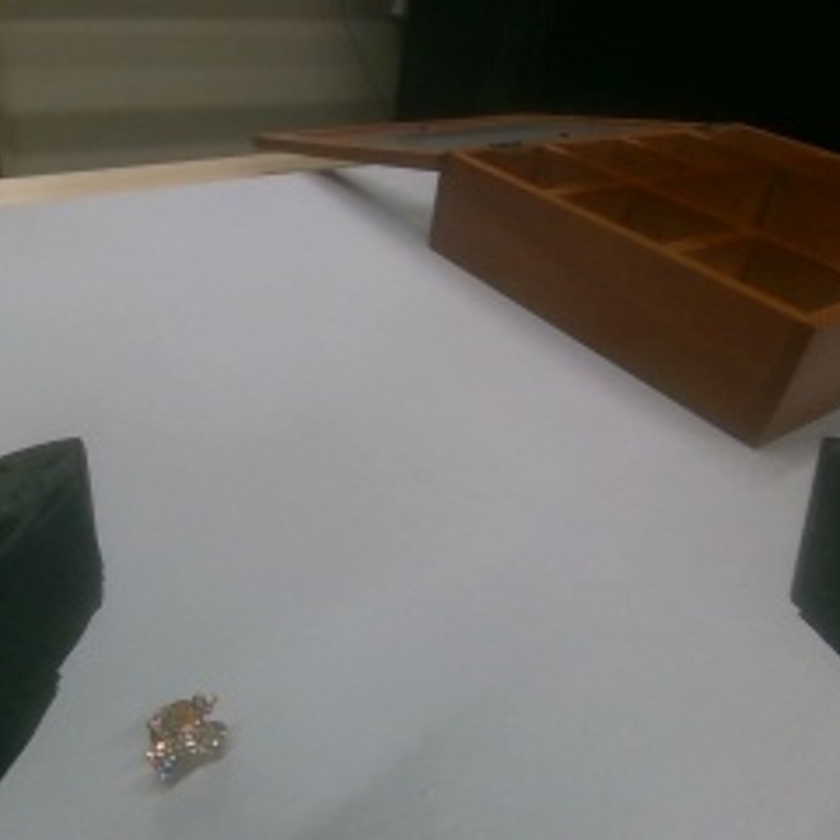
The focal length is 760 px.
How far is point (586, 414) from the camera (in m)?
0.284
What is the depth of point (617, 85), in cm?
121.9
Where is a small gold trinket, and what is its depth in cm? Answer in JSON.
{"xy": [190, 740], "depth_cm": 16.2}
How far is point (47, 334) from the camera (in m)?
0.288
